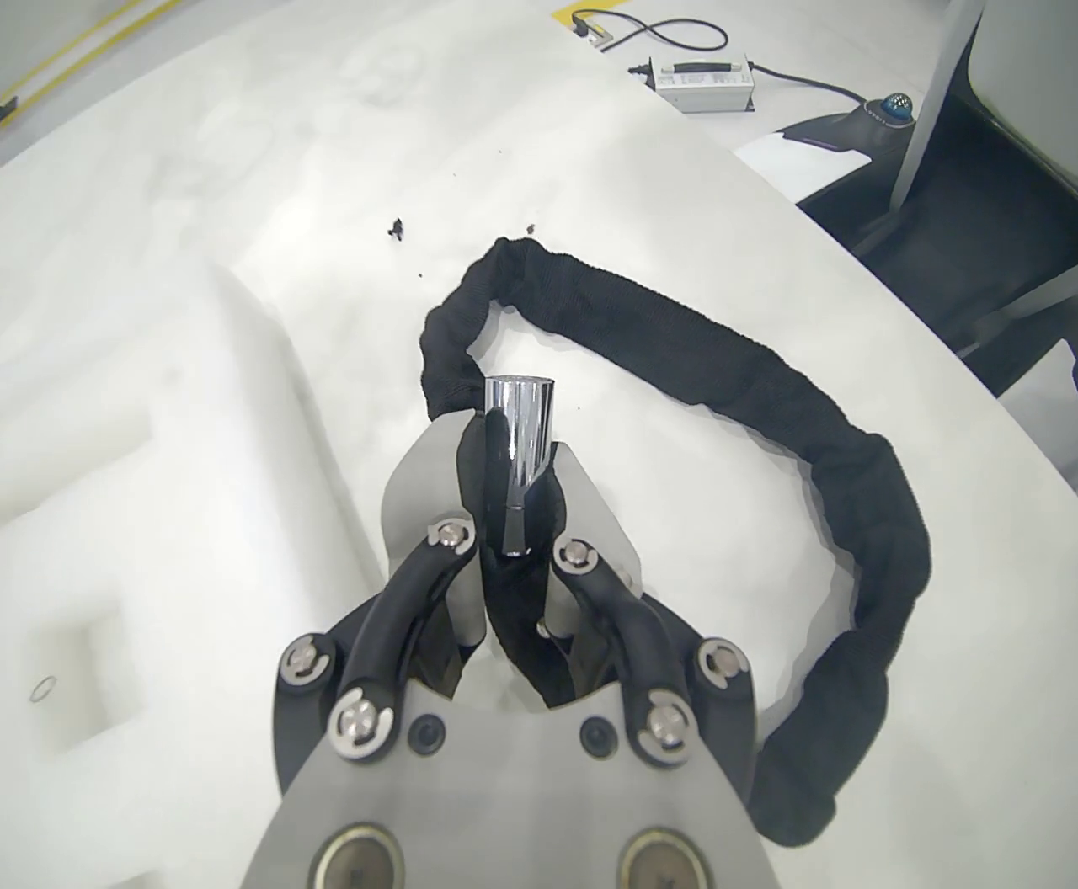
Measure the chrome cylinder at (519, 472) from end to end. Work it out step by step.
Physical size ≈ 4.9 cm
Edges: (519, 376), (519, 556)
Size in the image = 556 - 376 = 180 px
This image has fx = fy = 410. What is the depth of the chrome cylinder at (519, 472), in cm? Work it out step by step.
Depth = focal length × physical size / size in the image = 410 × 4.9 / 180 = 11.2 cm
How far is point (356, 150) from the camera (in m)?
0.247
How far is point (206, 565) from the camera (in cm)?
13.6
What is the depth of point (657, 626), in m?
0.075
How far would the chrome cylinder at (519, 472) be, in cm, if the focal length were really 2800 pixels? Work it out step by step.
Depth = focal length × physical size / size in the image = 2800 × 4.9 / 180 = 76.2 cm
